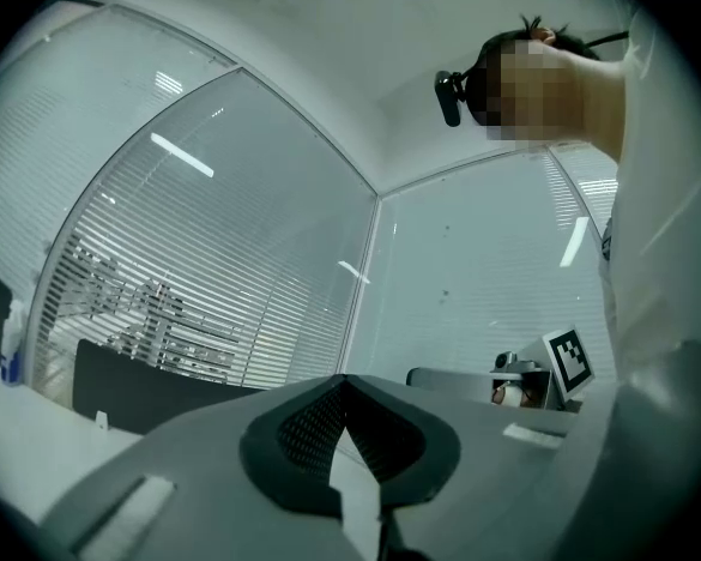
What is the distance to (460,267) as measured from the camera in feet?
2.606

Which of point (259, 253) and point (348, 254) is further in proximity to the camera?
point (348, 254)

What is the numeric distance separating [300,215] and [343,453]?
1.204 metres

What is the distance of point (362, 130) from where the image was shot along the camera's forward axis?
1396 millimetres

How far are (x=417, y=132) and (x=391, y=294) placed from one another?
1.779 m

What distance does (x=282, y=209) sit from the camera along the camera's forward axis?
2.559 feet

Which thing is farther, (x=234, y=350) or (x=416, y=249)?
(x=416, y=249)

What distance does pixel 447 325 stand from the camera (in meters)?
0.725

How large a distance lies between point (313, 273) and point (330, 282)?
118 mm

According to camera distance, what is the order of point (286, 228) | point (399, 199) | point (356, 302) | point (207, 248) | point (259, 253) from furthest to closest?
1. point (399, 199)
2. point (356, 302)
3. point (286, 228)
4. point (259, 253)
5. point (207, 248)

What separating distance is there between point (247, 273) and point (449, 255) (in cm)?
93.7

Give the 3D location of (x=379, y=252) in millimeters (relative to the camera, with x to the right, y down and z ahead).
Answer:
(191, -188, 1188)

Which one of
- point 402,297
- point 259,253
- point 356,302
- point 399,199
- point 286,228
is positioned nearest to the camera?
point 259,253

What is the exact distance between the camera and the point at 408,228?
111.6 centimetres

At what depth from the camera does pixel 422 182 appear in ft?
3.946

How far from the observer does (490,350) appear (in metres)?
0.572

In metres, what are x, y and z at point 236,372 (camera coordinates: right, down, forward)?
(-0.427, 0.342, 0.561)

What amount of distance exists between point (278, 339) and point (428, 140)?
1.967 meters

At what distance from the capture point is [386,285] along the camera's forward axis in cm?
103.1

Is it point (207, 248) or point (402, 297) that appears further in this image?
point (402, 297)

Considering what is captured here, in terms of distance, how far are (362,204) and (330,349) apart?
3.317 ft

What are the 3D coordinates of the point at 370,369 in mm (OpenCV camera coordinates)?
(105, 455, 856)

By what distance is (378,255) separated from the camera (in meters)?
1.179
